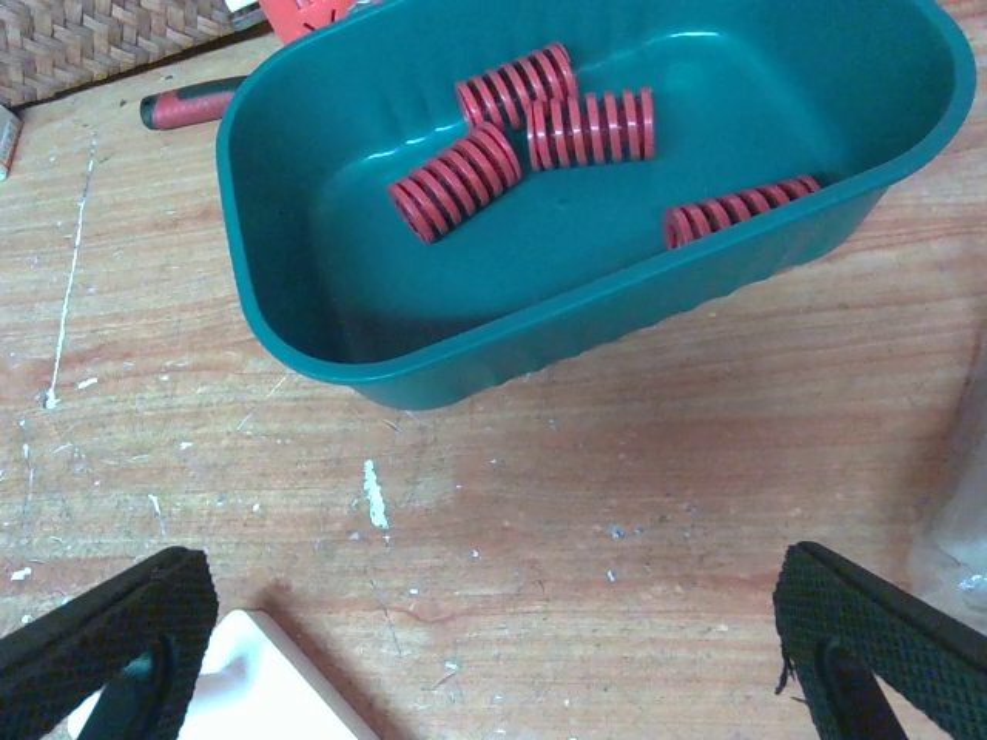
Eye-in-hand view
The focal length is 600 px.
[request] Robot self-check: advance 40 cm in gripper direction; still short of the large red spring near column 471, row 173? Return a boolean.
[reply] False
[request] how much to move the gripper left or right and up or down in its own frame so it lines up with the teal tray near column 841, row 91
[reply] Right: 13.4 cm; up: 6.4 cm
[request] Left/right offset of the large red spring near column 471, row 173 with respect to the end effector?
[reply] Left: 1.2 cm
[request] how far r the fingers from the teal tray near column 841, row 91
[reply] 24.0 cm
